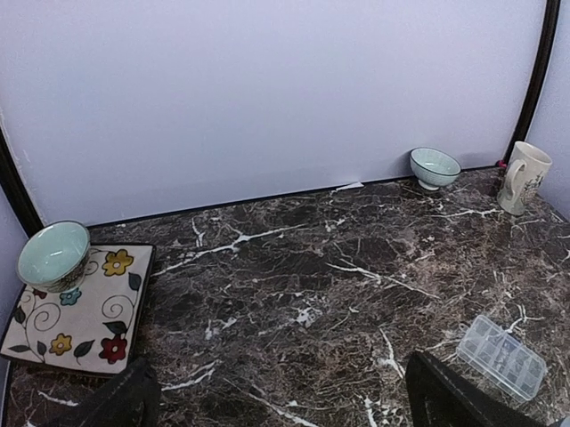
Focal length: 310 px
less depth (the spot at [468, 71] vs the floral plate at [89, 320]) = floral plate at [89, 320]
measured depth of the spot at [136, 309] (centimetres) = 33.6
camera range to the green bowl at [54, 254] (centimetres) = 34.1
